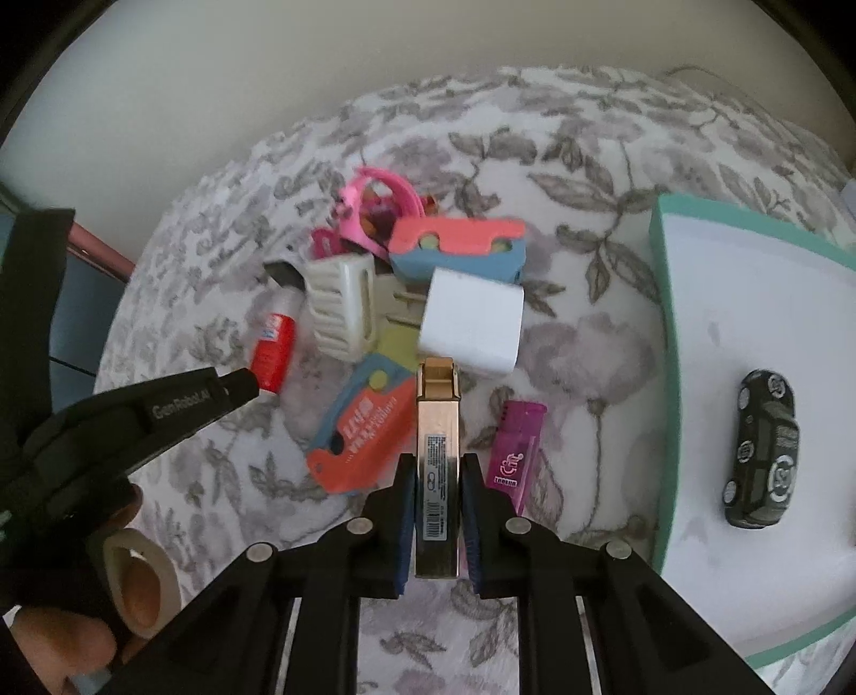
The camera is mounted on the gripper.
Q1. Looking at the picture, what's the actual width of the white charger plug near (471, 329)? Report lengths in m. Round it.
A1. 0.04 m

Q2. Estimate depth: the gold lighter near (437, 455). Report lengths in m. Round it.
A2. 0.11 m

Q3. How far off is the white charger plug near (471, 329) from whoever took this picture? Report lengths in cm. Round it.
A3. 13 cm

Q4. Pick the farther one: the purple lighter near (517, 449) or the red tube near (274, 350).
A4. the red tube

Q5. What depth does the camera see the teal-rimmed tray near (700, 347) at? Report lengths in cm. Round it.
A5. 12 cm

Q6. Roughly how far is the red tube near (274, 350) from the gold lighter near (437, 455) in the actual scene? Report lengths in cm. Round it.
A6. 14 cm

